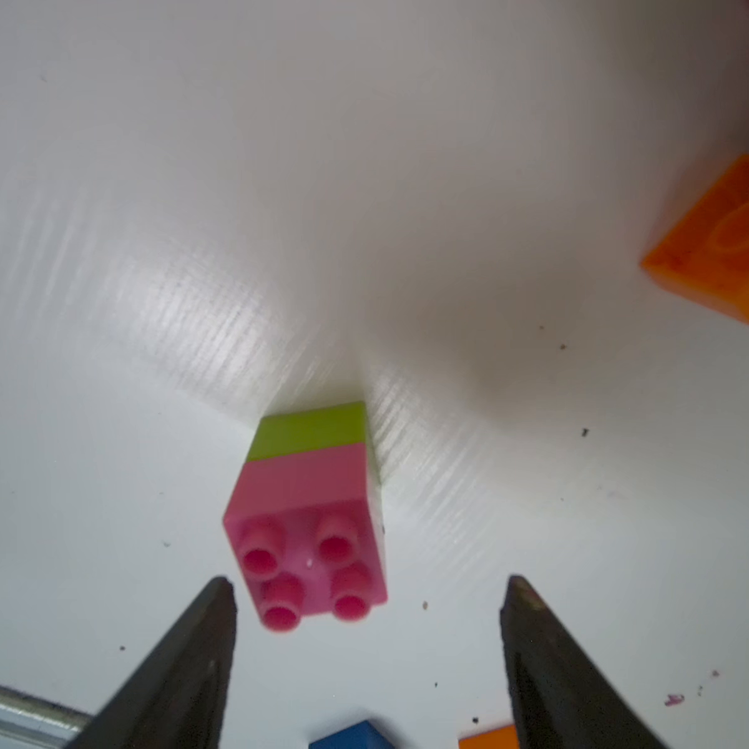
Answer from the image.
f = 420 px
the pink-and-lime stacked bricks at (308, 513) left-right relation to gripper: Left.
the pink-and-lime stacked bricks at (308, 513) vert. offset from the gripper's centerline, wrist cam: Up 0.8 in.
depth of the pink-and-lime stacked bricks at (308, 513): 3.6 in.
